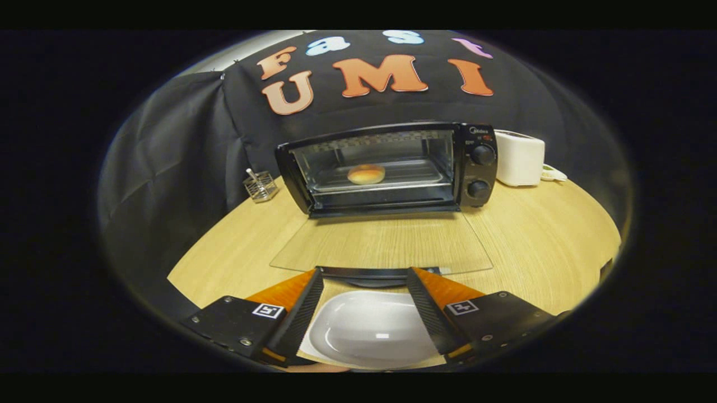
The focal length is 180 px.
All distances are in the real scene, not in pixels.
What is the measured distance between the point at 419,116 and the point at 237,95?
3.474 ft

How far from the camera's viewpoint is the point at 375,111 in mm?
697

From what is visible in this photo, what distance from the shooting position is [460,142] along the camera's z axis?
23.9cm

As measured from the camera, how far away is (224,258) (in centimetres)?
33.9

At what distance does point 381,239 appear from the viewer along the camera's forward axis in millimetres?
318

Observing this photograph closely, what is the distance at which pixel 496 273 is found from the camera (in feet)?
0.64

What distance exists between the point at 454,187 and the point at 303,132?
2.736ft

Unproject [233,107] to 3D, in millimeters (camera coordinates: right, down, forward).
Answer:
(-816, -735, 748)

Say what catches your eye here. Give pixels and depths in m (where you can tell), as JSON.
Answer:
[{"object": "black toaster oven", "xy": [474, 162], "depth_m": 0.250}, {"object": "dark handle", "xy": [372, 274], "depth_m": 0.198}, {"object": "white toaster", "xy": [520, 158]}, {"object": "round golden bun", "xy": [366, 174], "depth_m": 0.345}, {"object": "metal tray", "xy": [415, 173], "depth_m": 0.361}, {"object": "utensil", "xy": [260, 185], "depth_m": 0.606}]

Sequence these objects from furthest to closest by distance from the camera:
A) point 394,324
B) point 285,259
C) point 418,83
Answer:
point 418,83 → point 285,259 → point 394,324

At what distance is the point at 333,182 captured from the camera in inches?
15.76

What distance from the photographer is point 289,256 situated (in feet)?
1.05

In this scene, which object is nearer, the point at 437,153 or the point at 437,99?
the point at 437,153

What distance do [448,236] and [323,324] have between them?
0.25 metres

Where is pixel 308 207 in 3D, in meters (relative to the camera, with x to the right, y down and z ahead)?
(-0.118, -0.004, 0.381)

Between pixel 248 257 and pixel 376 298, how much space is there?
0.30 metres

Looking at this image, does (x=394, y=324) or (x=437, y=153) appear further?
(x=437, y=153)

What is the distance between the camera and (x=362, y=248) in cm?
30.9
